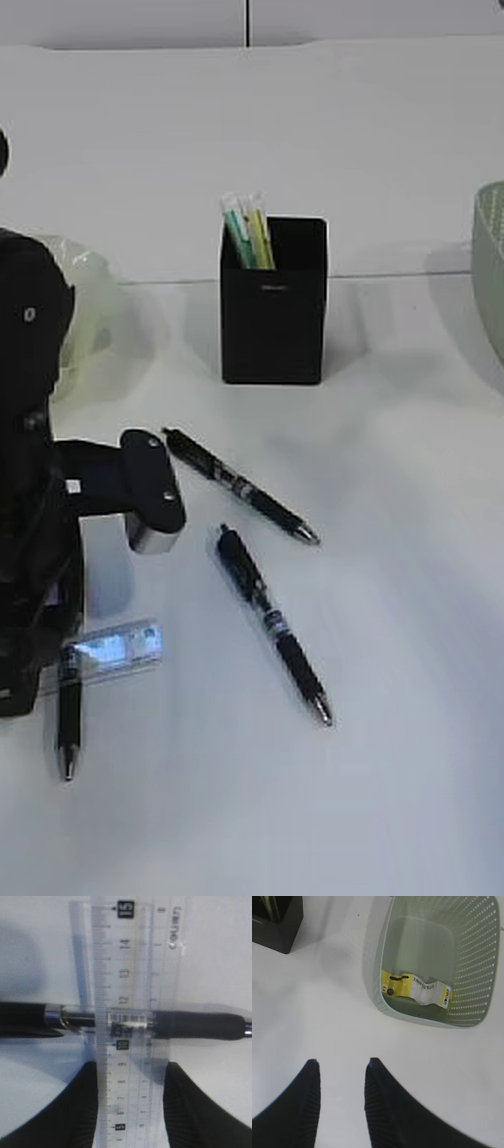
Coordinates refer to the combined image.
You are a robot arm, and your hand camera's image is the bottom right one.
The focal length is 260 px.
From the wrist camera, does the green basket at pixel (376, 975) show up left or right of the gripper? right
